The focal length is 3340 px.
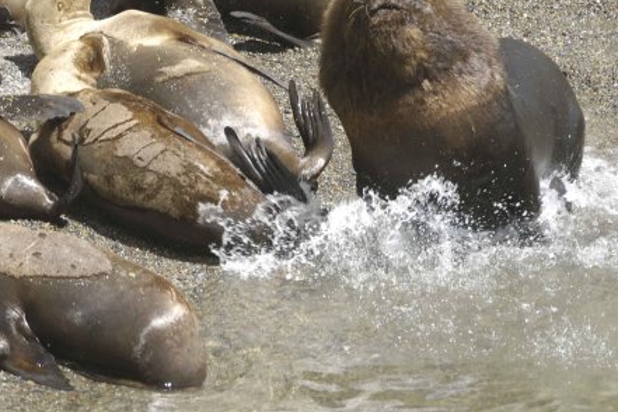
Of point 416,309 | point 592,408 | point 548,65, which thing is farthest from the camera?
point 548,65

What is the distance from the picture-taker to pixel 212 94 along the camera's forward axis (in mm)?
14486

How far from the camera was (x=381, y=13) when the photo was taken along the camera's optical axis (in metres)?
12.6

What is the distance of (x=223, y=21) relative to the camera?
17.3 meters

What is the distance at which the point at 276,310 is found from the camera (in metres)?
12.2

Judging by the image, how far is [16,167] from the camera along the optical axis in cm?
1341

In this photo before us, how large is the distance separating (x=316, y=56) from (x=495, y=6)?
4.87 ft

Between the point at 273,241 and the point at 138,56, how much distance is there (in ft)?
7.30

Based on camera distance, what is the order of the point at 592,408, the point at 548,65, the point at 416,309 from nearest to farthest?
1. the point at 592,408
2. the point at 416,309
3. the point at 548,65

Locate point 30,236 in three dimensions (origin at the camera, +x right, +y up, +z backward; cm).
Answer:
(-97, -11, -1168)

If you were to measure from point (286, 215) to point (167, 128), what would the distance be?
2.37ft

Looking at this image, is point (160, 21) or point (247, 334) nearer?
point (247, 334)

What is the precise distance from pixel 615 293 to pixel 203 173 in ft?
6.43

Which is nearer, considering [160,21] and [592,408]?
[592,408]

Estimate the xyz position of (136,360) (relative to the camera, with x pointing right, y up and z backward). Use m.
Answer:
(-0.56, -0.51, -10.92)

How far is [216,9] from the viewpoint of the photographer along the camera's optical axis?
17.0 m

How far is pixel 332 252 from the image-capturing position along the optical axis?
1312 cm

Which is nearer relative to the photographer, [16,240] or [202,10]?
[16,240]

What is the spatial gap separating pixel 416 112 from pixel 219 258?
967 millimetres

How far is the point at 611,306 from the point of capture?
1192cm

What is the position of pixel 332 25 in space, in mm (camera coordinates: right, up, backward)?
(93, 702, -13018)

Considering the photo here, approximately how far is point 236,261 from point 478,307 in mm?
1283

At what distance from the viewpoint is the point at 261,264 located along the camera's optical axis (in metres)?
13.0
